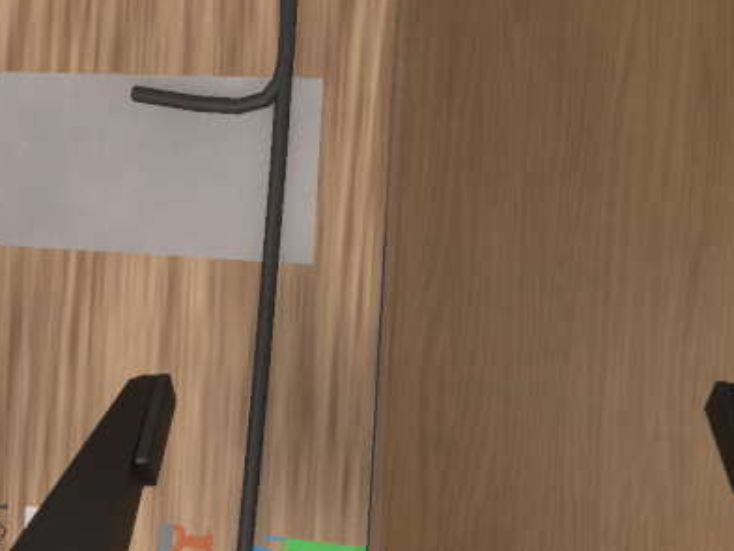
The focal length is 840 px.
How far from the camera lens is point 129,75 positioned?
195 mm

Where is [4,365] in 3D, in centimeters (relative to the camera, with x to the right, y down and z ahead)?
(-8.7, 2.1, 20.3)

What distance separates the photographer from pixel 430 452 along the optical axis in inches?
38.03

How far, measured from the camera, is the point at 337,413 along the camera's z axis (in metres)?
0.187

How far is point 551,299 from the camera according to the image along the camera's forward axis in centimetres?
93.5

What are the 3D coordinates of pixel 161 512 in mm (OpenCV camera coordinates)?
(-47, 54, 196)

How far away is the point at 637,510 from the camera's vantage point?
923 mm

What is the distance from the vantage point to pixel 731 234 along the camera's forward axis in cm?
89.6

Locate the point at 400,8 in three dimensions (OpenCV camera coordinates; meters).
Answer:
(0.008, -0.061, 0.189)

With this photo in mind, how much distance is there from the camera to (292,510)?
7.48 inches

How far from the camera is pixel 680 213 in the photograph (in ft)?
2.971

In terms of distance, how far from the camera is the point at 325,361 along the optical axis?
0.187 m
